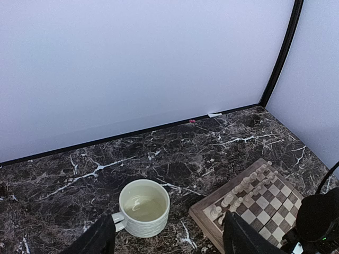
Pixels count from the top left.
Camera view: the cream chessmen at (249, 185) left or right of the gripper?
right

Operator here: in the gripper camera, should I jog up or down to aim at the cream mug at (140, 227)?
down

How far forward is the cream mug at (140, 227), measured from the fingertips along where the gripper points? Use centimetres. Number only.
12.6

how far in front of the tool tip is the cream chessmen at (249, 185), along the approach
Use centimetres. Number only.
25.3

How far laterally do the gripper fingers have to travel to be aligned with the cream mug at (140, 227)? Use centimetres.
left by 4.6

